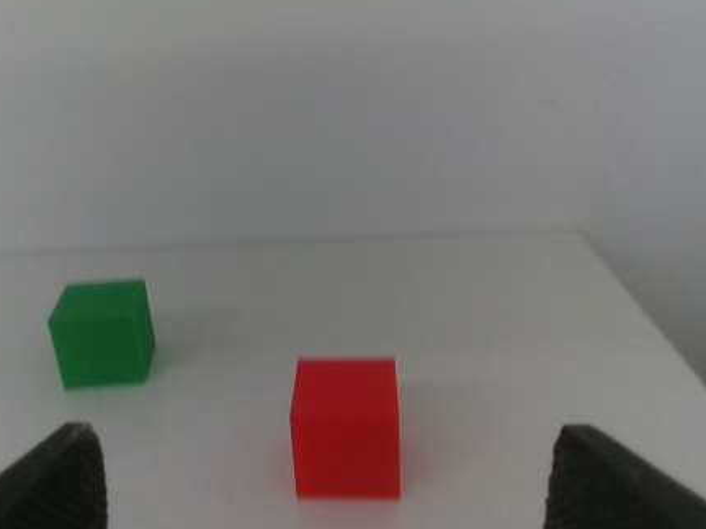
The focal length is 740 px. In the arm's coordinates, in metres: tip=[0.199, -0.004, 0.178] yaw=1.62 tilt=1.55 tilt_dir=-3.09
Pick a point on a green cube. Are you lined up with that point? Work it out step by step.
Green cube: pixel (102, 332)
Spot straight below the gripper: below the image
Gap right in the image ≈ -0.126 m
Gap up in the image ≈ 0.304 m
Image right, in the arm's axes = (cos(yaw), sin(yaw)) = (cos(1.62), sin(1.62)) = (-0.049, 0.999)
Image up, in the arm's axes = (-sin(yaw), cos(yaw)) = (-0.999, -0.049)
Move = gap right * image right + gap up * image up = -0.126 * (-0.049, 0.999) + 0.304 * (-0.999, -0.049) = (-0.298, -0.141) m
Goal = tip + move = (0.199, -0.004) + (-0.298, -0.141) = (-0.099, -0.145) m
Distance to move = sqrt((-0.298)^2 + (-0.141)^2) = 0.330 m
Lined up (within 0.02 m)? 0.330 >= 0.02, so no
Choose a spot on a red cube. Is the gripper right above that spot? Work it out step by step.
Red cube: pixel (345, 391)
Spot straight below the gripper: below the image
Gap right in the image ≈ 0.014 m
Gap up in the image ≈ 0.210 m
Image right, in the arm's axes = (cos(yaw), sin(yaw)) = (cos(1.62), sin(1.62)) = (-0.049, 0.999)
Image up, in the arm's axes = (-sin(yaw), cos(yaw)) = (-0.999, -0.049)
Move = gap right * image right + gap up * image up = 0.014 * (-0.049, 0.999) + 0.210 * (-0.999, -0.049) = (-0.210, 0.004) m
Goal = tip + move = (0.199, -0.004) + (-0.210, 0.004) = (-0.011, 0.000) m
Distance to move = sqrt((-0.210)^2 + 0.004^2) = 0.210 m
Lined up (within 0.02 m)? 0.210 >= 0.02, so no
